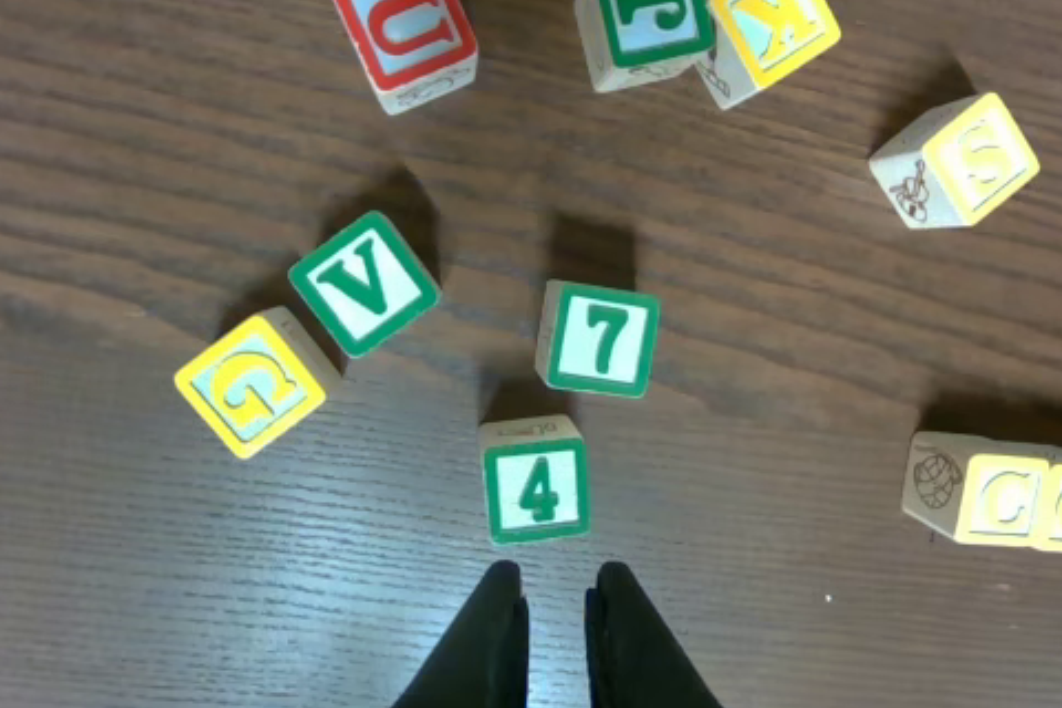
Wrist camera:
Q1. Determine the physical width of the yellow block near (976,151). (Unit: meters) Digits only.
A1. 0.029

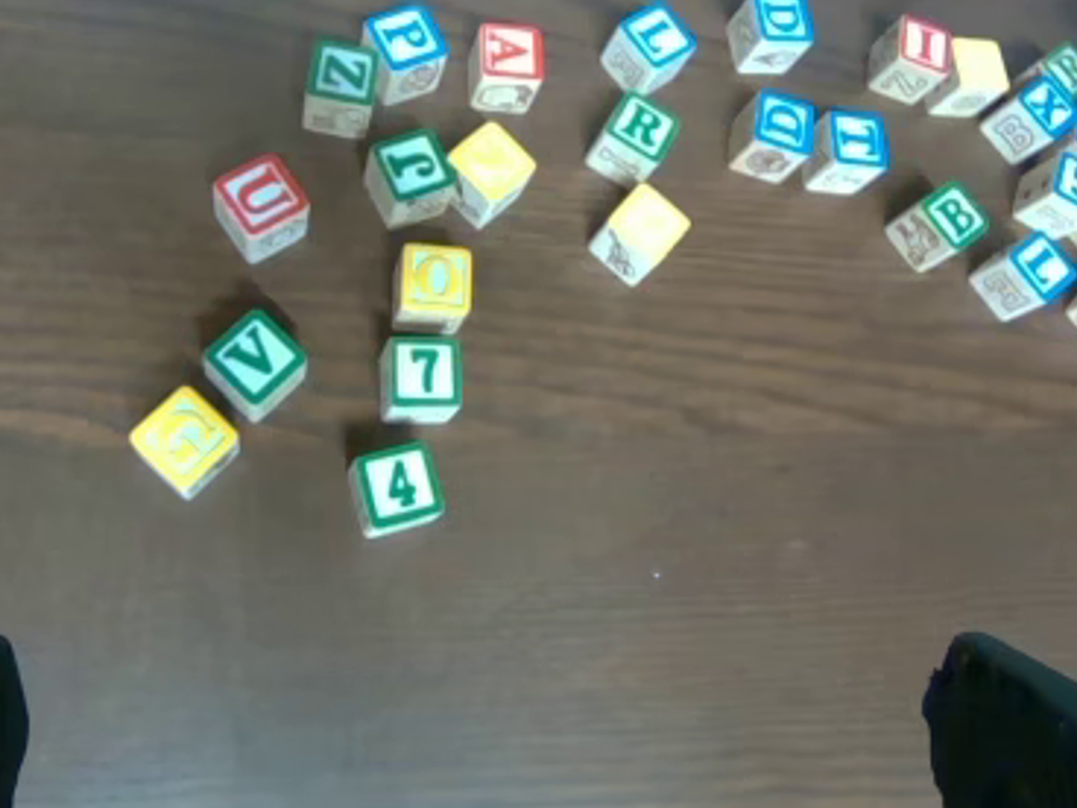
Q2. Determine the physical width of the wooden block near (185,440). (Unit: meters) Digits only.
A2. 0.034

